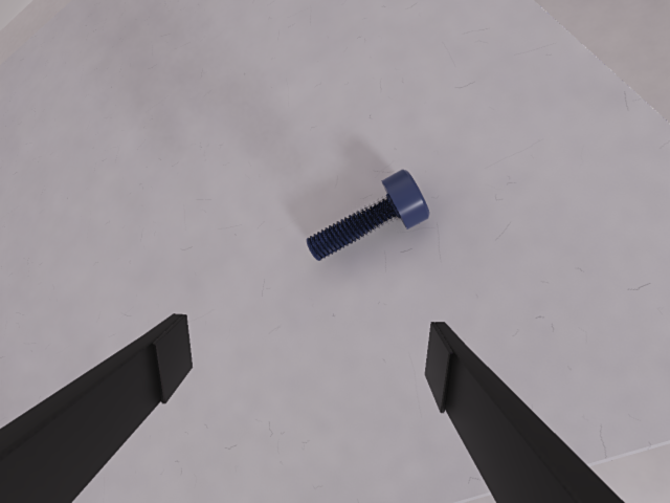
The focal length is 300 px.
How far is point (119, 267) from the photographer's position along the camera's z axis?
0.32 meters

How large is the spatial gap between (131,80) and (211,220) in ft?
0.93

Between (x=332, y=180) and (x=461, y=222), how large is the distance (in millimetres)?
108

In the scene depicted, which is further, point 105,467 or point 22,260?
point 22,260

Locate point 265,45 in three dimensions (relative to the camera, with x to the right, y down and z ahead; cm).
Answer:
(-7.6, -22.4, 33.1)

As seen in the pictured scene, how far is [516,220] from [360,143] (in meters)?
0.13

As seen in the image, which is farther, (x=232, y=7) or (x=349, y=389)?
(x=232, y=7)

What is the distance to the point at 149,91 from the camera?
388 millimetres

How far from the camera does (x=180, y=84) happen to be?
368 mm

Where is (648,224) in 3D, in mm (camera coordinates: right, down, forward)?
(178, -15, 172)

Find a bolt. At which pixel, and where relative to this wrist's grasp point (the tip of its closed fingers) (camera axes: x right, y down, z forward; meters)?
(374, 216), offset (0.037, -0.060, 0.088)

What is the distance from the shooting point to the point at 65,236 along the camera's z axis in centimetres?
37.0

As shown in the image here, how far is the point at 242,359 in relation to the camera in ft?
0.79

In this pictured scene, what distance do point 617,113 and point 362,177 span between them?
16.7cm

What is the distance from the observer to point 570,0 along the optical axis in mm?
1130

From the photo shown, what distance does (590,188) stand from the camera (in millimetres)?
187

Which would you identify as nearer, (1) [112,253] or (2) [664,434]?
(2) [664,434]

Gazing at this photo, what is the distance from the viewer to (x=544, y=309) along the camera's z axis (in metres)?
0.18
